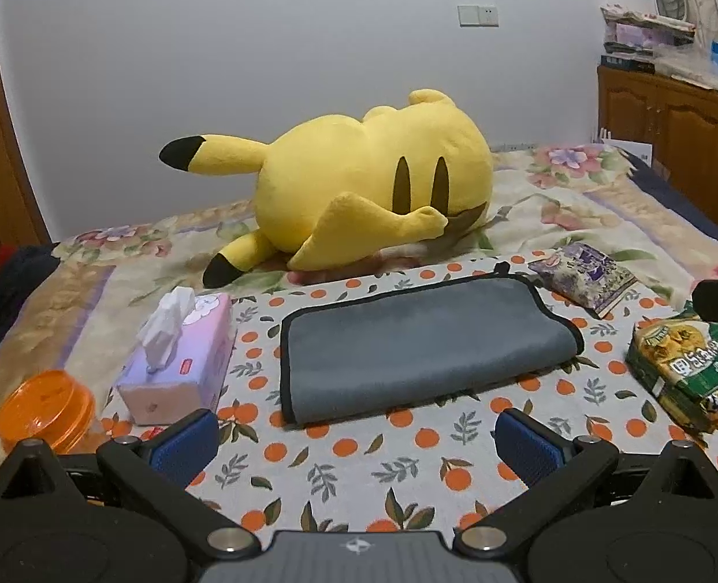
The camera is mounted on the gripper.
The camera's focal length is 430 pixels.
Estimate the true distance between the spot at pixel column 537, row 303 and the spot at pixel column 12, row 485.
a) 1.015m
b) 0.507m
b
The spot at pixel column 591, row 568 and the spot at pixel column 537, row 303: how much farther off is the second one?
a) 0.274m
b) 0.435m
b
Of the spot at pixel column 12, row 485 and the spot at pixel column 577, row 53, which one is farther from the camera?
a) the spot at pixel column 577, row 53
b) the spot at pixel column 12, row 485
a
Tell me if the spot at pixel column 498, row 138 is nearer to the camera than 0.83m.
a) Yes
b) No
b
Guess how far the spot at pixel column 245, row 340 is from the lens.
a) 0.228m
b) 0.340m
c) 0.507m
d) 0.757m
c
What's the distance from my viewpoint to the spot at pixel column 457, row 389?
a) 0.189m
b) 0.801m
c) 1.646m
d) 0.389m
d
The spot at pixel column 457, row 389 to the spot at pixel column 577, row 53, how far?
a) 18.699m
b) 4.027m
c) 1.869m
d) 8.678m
c
